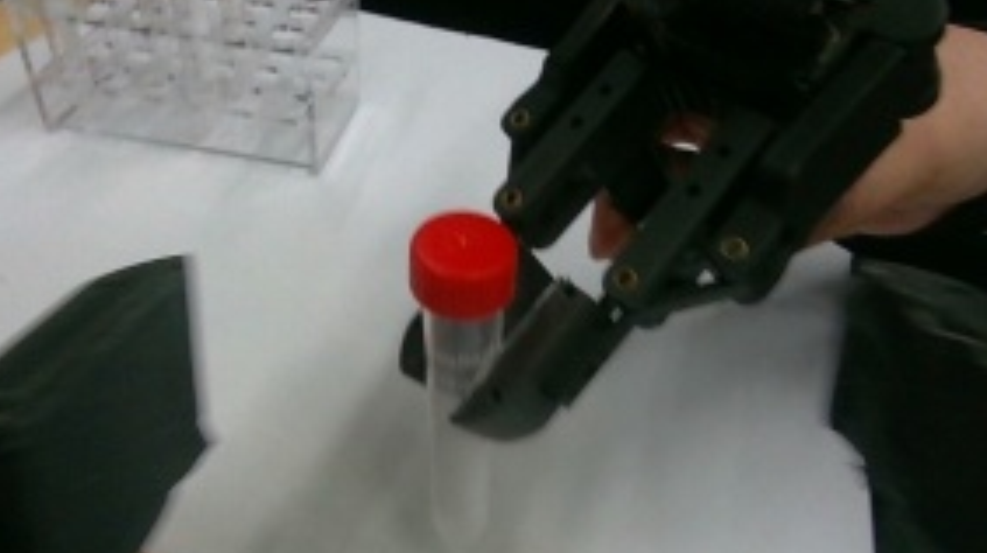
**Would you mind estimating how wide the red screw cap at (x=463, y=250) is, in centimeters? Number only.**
2.1

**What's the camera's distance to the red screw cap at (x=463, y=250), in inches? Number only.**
6.0

